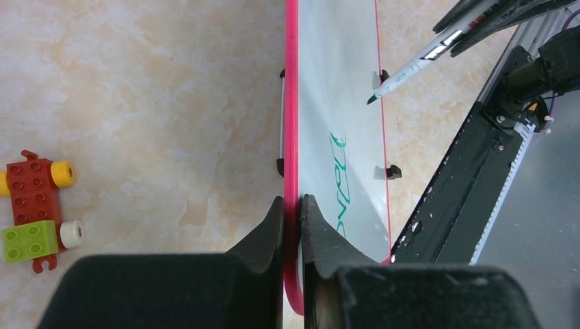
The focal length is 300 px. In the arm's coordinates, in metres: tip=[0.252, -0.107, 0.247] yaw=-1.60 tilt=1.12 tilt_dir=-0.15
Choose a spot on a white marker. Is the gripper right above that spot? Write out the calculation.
White marker: at (448, 38)
Going straight down, the gripper lands at: (247, 222)
Error right in the image ≈ 0.082 m
Error up in the image ≈ 0.092 m
Image right, in the arm's axes = (cos(yaw), sin(yaw)) = (cos(-1.60), sin(-1.60)) = (-0.029, -1.000)
Image up, in the arm's axes = (-sin(yaw), cos(yaw)) = (1.000, -0.029)
Move = error right × image right + error up × image up = 0.082 × (-0.029, -1.000) + 0.092 × (1.000, -0.029) = (0.090, -0.085) m
Target = tip + move = (0.252, -0.107) + (0.090, -0.085) = (0.342, -0.192) m
Distance to move = √(0.090² + (-0.085)²) = 0.124 m
Lined up (within 0.02 m)? 0.124 ≥ 0.02, so no
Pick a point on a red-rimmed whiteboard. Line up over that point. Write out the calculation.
Red-rimmed whiteboard: at (331, 114)
Going straight down, the gripper lands at: (247, 222)
Error right in the image ≈ 0.036 m
Error up in the image ≈ 0.067 m
Image right, in the arm's axes = (cos(yaw), sin(yaw)) = (cos(-1.60), sin(-1.60)) = (-0.029, -1.000)
Image up, in the arm's axes = (-sin(yaw), cos(yaw)) = (1.000, -0.029)
Move = error right × image right + error up × image up = 0.036 × (-0.029, -1.000) + 0.067 × (1.000, -0.029) = (0.066, -0.038) m
Target = tip + move = (0.252, -0.107) + (0.066, -0.038) = (0.318, -0.145) m
Distance to move = √(0.066² + (-0.038)²) = 0.076 m
Lined up before moving (within 0.02 m)? 0.076 ≥ 0.02, so no
